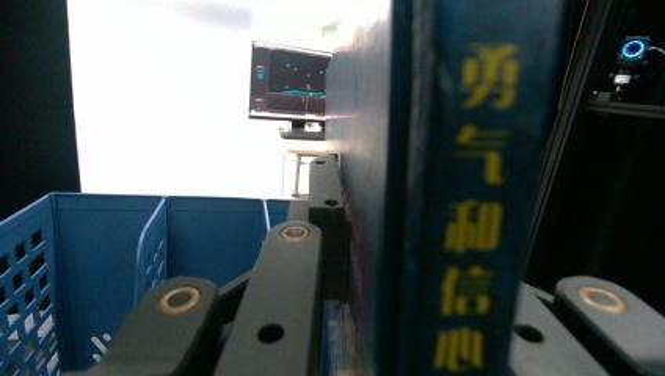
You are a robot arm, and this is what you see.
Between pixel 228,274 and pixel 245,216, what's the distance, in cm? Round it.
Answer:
About 6 centimetres.
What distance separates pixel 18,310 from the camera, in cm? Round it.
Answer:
It's about 23 centimetres away.
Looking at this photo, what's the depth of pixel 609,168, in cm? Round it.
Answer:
129 centimetres or so.
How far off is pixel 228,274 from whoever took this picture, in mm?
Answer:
About 320 millimetres from the camera.
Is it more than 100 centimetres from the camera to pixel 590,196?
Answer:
Yes.
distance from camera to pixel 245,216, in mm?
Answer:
Looks like 305 millimetres.
